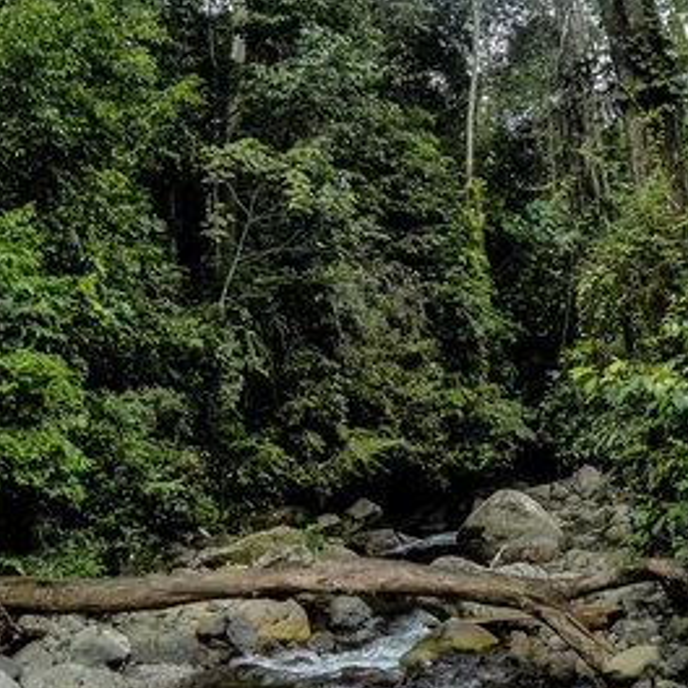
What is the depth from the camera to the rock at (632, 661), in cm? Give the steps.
Edge pixels: (605, 675), (659, 652)
Real size across the line of sight ≈ 35.8 cm
Size in pixels = sqrt((659 - 605)^2 + (675 - 652)^2) = 59 px
Focal length ≈ 770 px
Depth = focal length * real size / size in pixels = 770 * 35.8 / 59 = 467.2 cm
